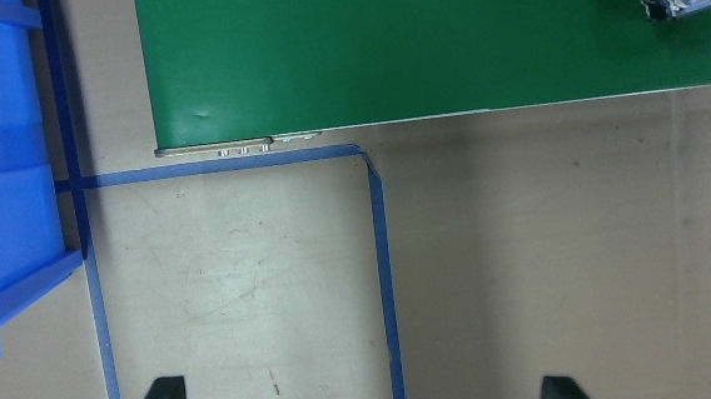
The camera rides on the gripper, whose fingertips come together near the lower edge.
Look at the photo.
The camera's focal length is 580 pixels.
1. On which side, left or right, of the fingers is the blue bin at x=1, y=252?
The answer is left.
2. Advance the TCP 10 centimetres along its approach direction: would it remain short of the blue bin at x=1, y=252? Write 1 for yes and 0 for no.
1
